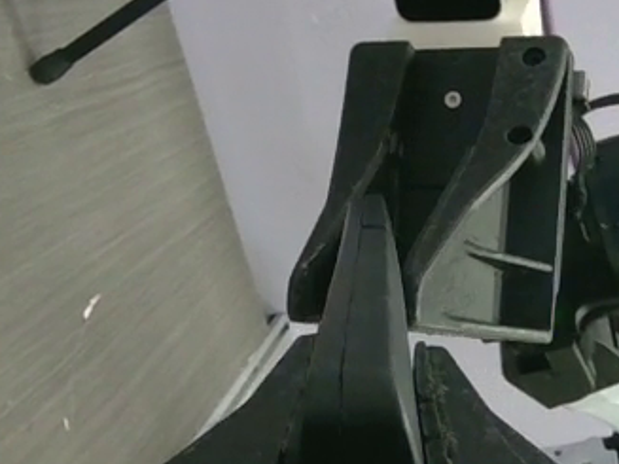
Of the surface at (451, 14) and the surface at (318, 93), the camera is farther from the surface at (318, 93).
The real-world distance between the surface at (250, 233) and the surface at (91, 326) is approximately 0.317 metres.
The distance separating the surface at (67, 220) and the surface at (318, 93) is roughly 0.326 metres.
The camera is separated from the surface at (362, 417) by 0.079 metres.
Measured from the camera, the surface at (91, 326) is 0.601 metres away.
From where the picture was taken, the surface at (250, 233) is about 0.897 metres away.
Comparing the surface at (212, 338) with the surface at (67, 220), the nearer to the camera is the surface at (67, 220).
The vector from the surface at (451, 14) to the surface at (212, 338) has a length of 0.523 metres.
